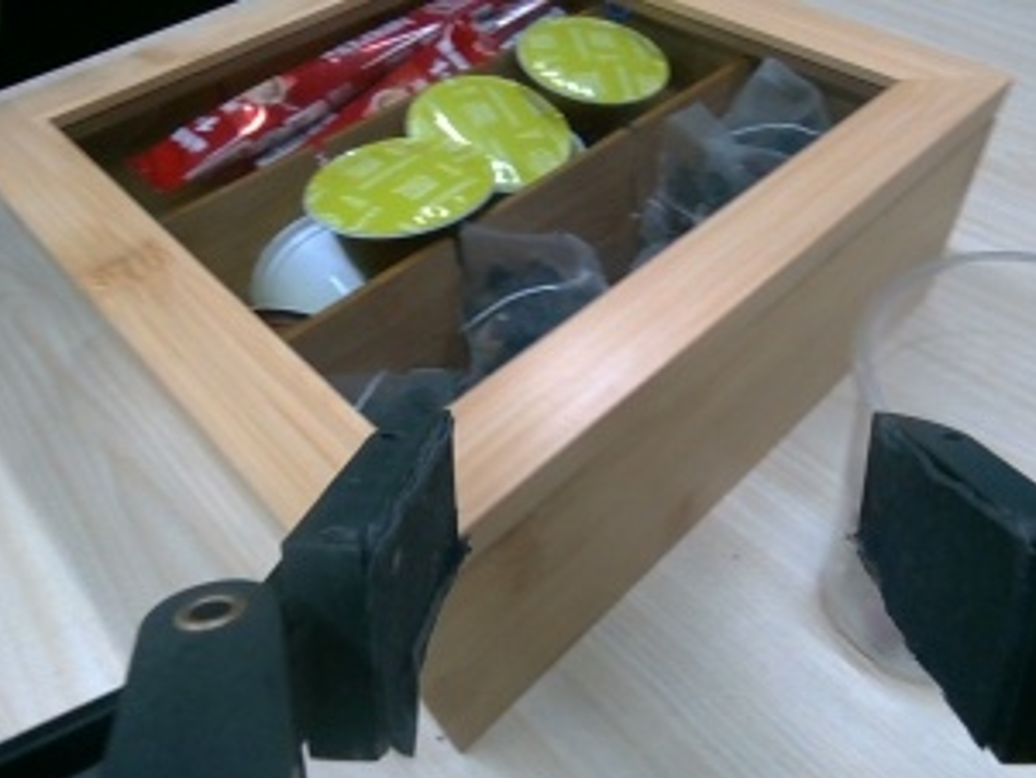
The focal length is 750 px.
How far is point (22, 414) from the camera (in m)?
0.267
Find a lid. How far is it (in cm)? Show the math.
Location: (400, 187)
Opposite edges: (308, 187), (490, 187)
Size in pixels = 490 − 308 = 182 px
Physical size ≈ 5.2 cm
Depth = focal length × physical size / size in pixels = 750 × 5.2 / 182 = 21.4 cm
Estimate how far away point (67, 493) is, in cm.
24.4
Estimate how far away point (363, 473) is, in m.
0.082
